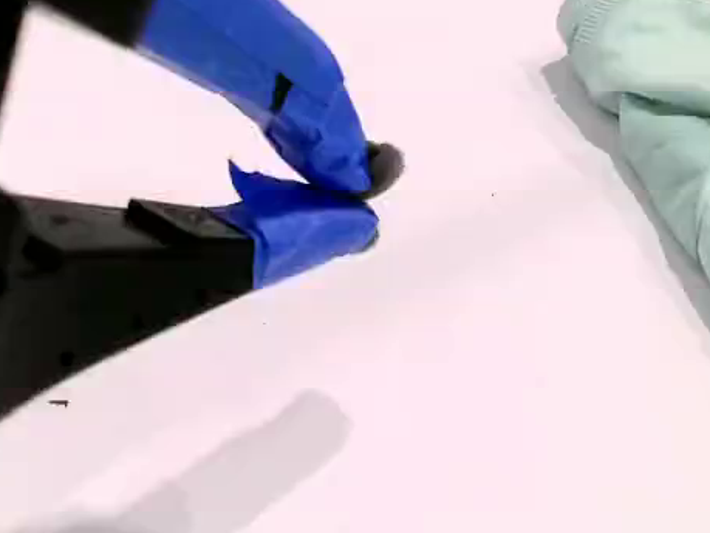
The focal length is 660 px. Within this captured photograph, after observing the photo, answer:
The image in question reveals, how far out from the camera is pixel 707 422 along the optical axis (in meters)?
0.133

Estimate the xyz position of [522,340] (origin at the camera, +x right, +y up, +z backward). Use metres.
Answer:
(0.040, -0.020, -0.158)

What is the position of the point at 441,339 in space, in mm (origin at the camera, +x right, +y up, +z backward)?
(21, -20, -164)

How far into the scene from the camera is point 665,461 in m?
0.128

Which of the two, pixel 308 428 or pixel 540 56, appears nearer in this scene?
pixel 308 428

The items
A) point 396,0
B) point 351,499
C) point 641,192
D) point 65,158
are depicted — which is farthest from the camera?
point 396,0

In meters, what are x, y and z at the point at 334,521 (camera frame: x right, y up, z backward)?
(-0.003, -0.052, -0.132)

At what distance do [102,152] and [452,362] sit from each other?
17.9 cm

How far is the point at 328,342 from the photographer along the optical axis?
6.69 inches

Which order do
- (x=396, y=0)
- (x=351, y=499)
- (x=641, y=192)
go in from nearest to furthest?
(x=351, y=499), (x=641, y=192), (x=396, y=0)

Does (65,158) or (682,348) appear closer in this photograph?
(682,348)

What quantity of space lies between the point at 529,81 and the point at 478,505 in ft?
0.679

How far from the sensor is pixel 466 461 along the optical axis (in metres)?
0.136

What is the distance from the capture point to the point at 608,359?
15.0cm

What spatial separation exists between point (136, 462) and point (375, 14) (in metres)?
0.296

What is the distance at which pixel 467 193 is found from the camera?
0.213m

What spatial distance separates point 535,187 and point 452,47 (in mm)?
138

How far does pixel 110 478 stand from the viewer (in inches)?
5.90

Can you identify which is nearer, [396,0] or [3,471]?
[3,471]

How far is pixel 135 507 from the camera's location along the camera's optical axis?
0.470 ft

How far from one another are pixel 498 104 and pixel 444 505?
0.184m

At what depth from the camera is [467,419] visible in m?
0.144

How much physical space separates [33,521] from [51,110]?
21.7cm
